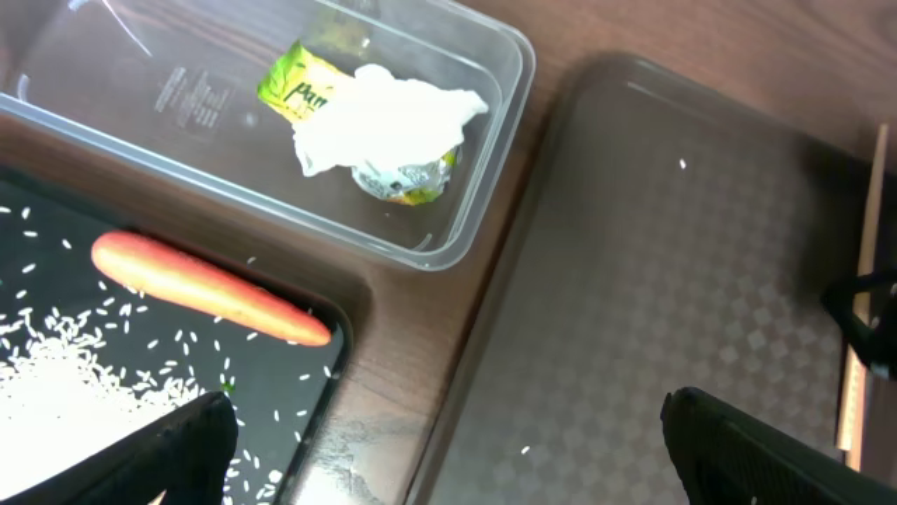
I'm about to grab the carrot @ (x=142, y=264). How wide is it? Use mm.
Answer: 26mm
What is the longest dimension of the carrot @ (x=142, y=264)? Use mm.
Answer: 138mm
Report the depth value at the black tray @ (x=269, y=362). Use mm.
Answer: 274mm
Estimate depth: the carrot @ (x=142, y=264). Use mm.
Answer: 249mm
